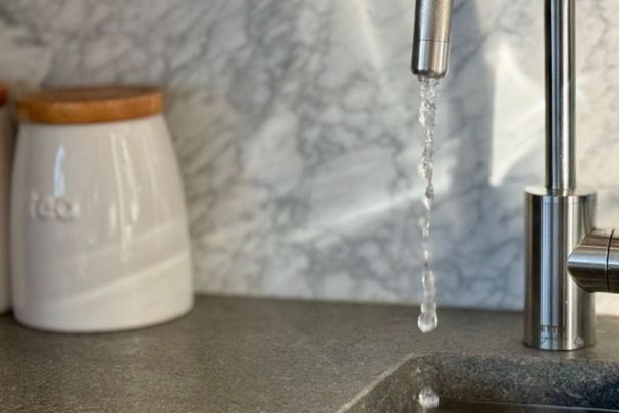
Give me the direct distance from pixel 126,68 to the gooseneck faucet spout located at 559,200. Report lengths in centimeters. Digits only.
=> 36
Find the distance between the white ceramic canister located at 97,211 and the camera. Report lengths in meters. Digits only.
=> 1.54
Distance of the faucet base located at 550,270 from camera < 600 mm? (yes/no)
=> no
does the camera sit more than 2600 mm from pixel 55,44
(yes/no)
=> no
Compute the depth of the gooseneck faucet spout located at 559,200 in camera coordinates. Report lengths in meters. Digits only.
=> 1.47
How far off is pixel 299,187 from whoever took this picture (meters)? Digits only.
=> 1.62
